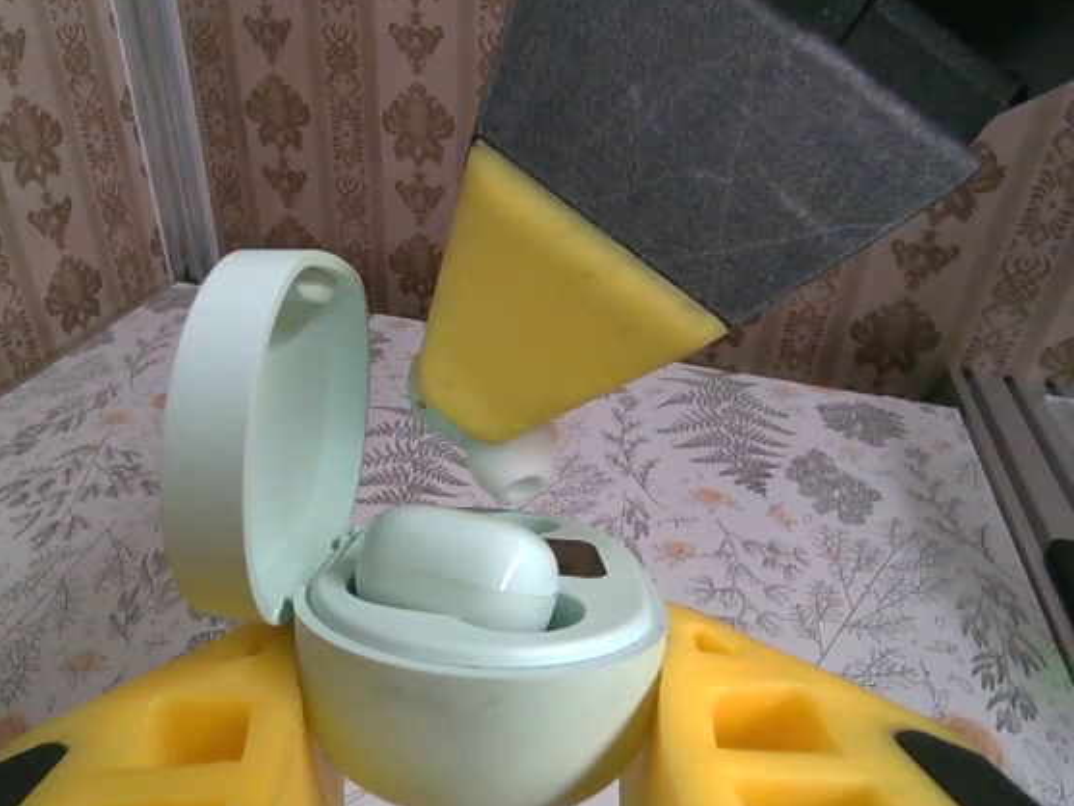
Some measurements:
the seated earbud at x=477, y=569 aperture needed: 1.0 centimeters
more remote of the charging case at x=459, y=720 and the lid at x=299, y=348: the lid
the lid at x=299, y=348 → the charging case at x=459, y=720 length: 5.2 centimeters
